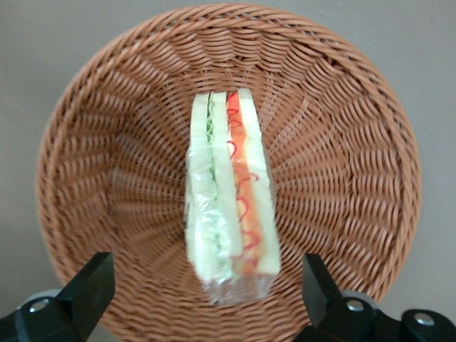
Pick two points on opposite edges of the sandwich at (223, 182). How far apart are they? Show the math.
True span ≈ 15.4 cm
Edge pixels: (211, 92), (240, 302)
Span in pixels = √((240 − 211)² + (302 − 92)²) = 212 px
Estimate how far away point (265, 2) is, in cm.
27.1
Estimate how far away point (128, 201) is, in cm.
28.6
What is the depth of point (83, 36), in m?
0.277
